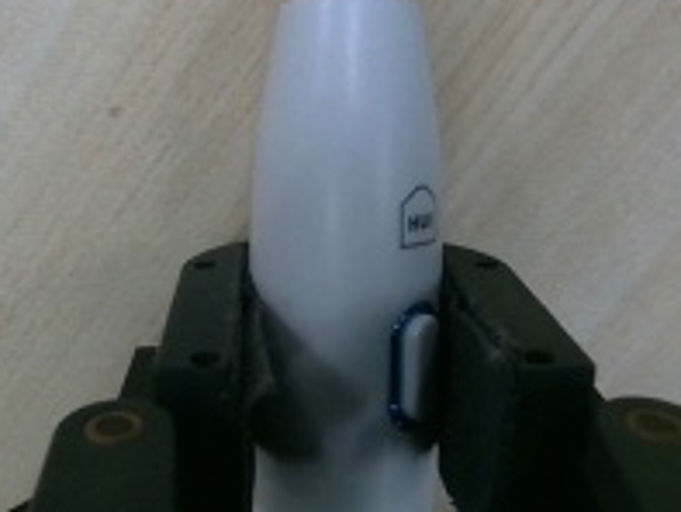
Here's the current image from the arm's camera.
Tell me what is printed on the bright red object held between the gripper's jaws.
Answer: The held object is white, not red.
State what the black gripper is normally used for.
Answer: It is used for grasping and holding objects.
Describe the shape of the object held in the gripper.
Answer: It is a long, rounded cylinder that tapers towards the far end.
What's the distance from my viewpoint to pixel x=596, y=468, in mm?
Answer: about 66 mm
